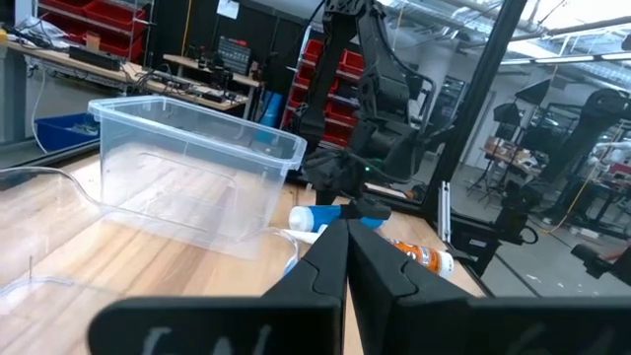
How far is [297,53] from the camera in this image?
4.525 metres

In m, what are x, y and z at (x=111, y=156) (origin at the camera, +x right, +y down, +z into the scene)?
(-0.235, -0.027, 0.362)

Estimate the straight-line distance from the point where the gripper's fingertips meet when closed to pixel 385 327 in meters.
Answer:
0.045

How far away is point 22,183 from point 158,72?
1.976 meters

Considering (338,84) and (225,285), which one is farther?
(338,84)

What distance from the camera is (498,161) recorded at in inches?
196.34

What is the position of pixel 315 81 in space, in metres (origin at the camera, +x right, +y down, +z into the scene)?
(-0.004, -0.213, 0.688)

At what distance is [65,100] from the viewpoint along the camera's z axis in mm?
3180

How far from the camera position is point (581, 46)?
435.8 centimetres

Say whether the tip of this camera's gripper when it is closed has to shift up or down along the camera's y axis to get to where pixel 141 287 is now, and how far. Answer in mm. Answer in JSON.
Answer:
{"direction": "down", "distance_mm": 91}

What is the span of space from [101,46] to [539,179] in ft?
15.742

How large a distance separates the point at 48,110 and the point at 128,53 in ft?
5.070

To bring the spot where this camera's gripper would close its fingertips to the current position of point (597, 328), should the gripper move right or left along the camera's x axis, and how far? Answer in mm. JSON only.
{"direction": "right", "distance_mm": 20}

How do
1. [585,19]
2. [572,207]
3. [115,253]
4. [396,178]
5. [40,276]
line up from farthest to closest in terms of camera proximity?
[572,207] > [585,19] > [396,178] > [115,253] > [40,276]

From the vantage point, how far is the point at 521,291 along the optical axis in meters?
2.633

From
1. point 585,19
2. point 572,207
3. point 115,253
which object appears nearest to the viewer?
point 115,253

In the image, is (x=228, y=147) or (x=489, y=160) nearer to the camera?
(x=228, y=147)

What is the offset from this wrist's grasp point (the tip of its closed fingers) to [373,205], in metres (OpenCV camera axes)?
(0.076, 0.020, 0.389)

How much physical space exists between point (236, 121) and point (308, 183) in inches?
11.24

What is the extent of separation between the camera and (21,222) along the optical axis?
14.22 inches

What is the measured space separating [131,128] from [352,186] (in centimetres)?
32.0

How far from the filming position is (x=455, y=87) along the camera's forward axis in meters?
4.714

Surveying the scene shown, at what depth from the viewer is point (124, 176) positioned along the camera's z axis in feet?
1.226

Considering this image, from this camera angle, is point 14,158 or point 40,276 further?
point 14,158

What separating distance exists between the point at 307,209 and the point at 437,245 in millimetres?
328

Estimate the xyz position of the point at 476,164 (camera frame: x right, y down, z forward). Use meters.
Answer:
(2.560, -0.261, 5.123)

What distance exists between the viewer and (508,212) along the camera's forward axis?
0.844m
